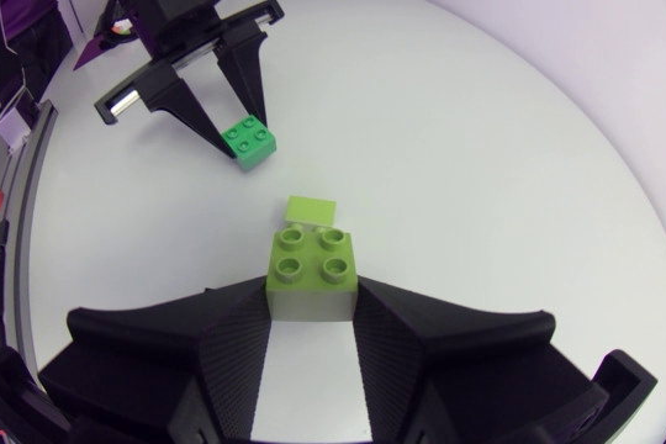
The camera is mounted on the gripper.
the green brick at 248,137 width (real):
0.031 m
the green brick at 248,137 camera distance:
0.206 m
